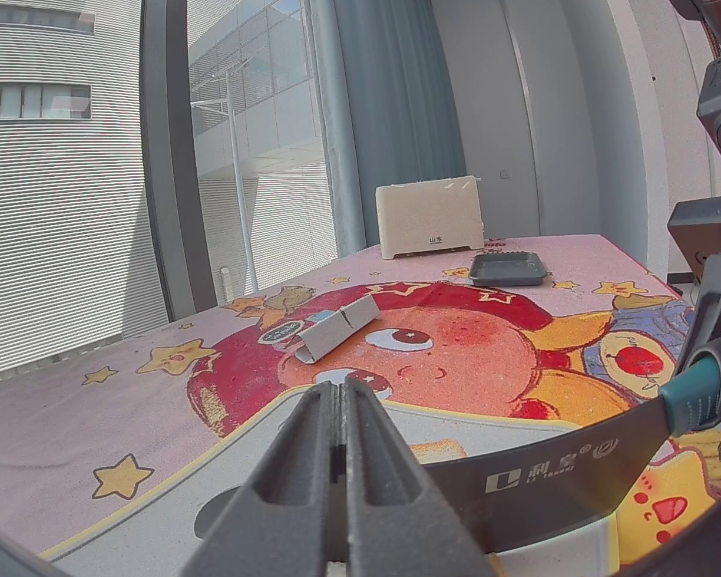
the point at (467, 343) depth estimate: 0.9 ft
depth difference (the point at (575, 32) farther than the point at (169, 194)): 3.4 ft
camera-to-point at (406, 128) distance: 5.1 ft
